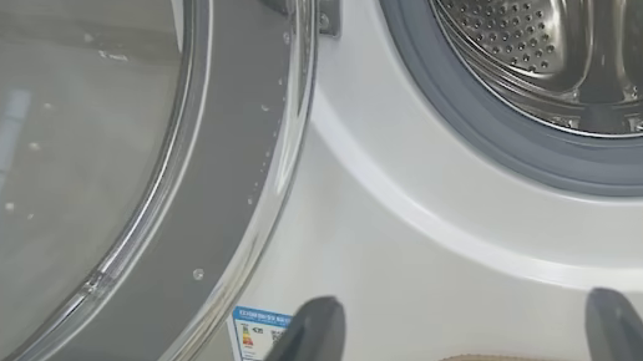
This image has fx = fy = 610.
**Question:** Which is the more faraway one, the spot at <430, 23> or the spot at <515, 259>?
a. the spot at <430, 23> b. the spot at <515, 259>
**Answer:** b

**Question:** Which object lies further away from the lens, the spot at <350, 16> or the spot at <350, 275>?
a. the spot at <350, 275> b. the spot at <350, 16>
**Answer:** a

**Question:** Which is the closer of the two, the spot at <376, 224> or the spot at <363, 51>?
a. the spot at <376, 224> b. the spot at <363, 51>
**Answer:** b

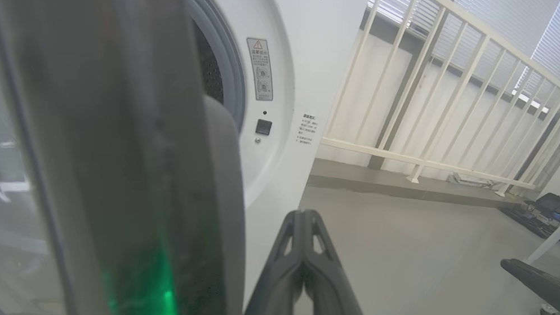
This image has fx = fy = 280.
**Question:** Which is the closer of the two, the white railing at <428, 79> or the spot at <294, 90>?
a. the white railing at <428, 79> b. the spot at <294, 90>
**Answer:** b

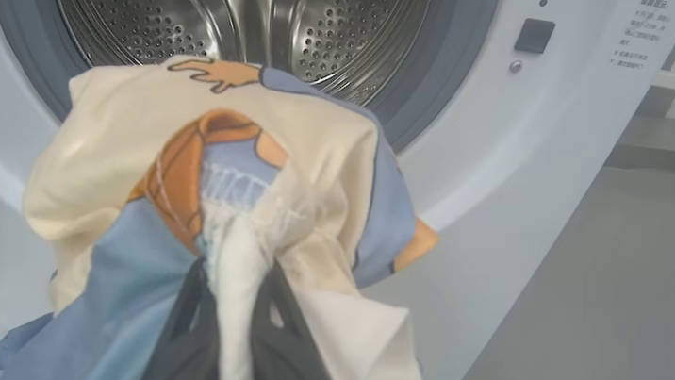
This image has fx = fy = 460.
**Question:** Which is the closer of the two, the spot at <554, 9> or the spot at <487, 198>?
a. the spot at <554, 9> b. the spot at <487, 198>
**Answer:** a

